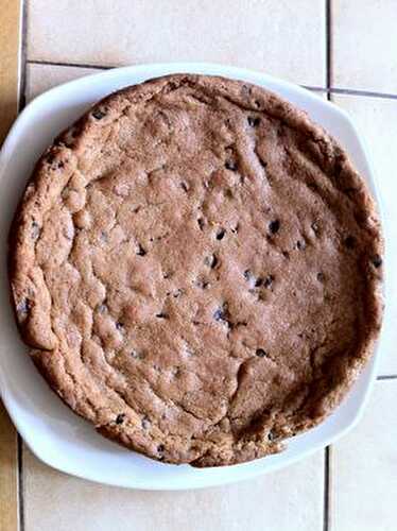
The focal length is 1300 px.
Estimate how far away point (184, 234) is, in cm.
79.6
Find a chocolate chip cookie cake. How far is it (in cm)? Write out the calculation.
Location: (197, 269)
Endpoints: (134, 87), (258, 457)
Size in the image = √((258 - 134)² + (457 - 87)²) = 390 px
Actual size ≈ 24.0 cm
Distance from the camera = focal length × actual size / size in the image = 1300 × 24.0 / 390 = 80.0 cm
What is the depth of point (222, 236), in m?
0.805
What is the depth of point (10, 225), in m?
0.771
